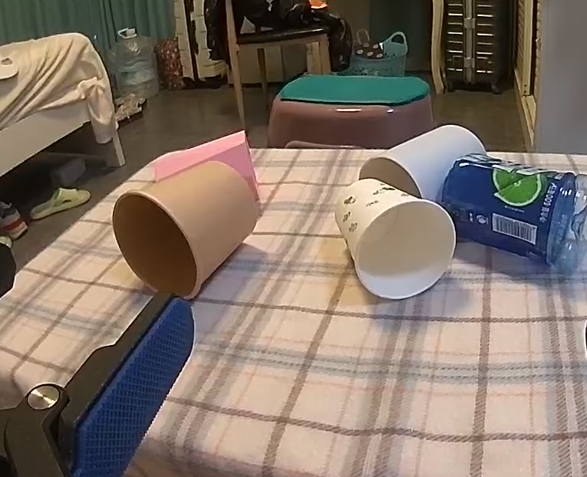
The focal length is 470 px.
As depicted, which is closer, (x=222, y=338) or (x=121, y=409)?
(x=121, y=409)

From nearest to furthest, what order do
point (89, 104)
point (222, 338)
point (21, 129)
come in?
point (222, 338)
point (21, 129)
point (89, 104)

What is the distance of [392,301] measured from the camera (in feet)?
1.055

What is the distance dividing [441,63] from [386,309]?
227.2 centimetres

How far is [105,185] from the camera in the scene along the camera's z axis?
5.935 ft

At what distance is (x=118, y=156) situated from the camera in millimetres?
1942

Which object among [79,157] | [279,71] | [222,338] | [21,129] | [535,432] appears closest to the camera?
[535,432]

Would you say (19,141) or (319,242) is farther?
(19,141)

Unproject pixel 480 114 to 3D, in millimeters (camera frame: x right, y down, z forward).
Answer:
(856, -564, 2001)

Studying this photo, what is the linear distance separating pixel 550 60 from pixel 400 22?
4.875ft

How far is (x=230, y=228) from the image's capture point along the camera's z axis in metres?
0.358

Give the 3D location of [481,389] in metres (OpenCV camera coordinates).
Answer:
(0.101, 0.089, 0.243)

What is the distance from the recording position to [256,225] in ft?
1.421

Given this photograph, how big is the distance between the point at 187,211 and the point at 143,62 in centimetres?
286.1

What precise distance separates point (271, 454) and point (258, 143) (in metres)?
1.851

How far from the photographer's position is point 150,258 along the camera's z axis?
375 millimetres

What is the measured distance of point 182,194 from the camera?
0.332 meters

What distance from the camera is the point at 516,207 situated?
0.989 ft

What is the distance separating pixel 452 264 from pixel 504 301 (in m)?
0.056

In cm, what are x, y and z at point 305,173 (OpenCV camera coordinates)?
(1.3, -7.0, 50.8)

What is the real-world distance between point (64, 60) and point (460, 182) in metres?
1.697

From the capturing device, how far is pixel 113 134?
186.6 cm

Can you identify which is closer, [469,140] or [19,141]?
[469,140]
